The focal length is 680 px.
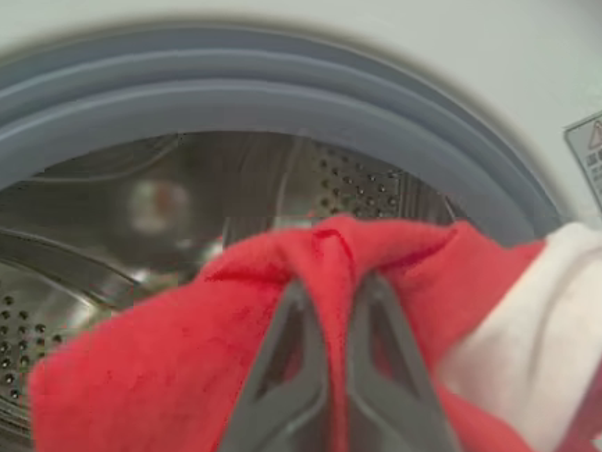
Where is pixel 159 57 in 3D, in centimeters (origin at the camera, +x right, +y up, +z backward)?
(-4.3, 5.0, -21.2)

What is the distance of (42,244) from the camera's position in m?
0.603

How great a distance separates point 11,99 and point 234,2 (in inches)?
2.81

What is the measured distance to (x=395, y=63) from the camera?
0.766 feet

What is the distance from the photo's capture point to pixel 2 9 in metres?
0.201

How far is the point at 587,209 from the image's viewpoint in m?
0.272

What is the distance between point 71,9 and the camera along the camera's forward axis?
0.673 feet

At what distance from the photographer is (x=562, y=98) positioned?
252 millimetres

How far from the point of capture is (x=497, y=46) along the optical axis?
9.38 inches

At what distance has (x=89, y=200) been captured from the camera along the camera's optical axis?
0.602 m

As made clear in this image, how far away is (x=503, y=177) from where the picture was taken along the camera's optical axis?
0.837 ft

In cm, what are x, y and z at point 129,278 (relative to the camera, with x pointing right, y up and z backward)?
(-15.5, -4.9, -63.3)

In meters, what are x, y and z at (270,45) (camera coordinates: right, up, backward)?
(-0.010, 0.057, -0.220)

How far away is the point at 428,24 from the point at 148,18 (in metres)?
0.090
